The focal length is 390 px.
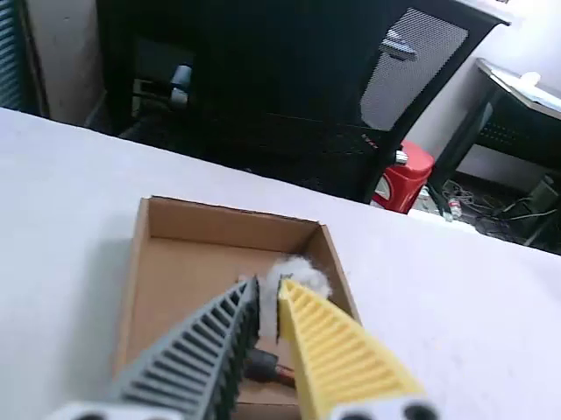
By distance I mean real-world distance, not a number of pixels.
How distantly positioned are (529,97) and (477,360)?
4.926 ft

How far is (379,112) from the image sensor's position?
739 millimetres

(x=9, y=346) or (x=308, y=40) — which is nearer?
(x=9, y=346)

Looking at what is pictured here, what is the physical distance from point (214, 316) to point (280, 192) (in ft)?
1.142

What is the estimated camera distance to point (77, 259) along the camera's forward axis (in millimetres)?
303

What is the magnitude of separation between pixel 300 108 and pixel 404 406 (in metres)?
0.678

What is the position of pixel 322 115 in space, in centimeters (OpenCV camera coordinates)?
(7.4, -17.7, 71.9)

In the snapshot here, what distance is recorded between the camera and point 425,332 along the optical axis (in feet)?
1.127

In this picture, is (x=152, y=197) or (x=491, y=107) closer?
(x=152, y=197)

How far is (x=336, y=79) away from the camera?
67.5 cm

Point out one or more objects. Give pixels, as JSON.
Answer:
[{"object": "small white fluffy tuft", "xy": [302, 274]}]

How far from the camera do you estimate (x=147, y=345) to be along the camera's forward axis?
0.263 m

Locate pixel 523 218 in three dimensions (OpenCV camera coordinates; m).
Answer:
(1.147, 0.029, 1.881)

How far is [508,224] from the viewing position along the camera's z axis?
187.5cm

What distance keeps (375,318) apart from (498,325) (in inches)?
5.21

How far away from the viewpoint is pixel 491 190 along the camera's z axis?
2.149m

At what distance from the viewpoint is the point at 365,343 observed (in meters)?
0.099

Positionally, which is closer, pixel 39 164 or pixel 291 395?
pixel 291 395
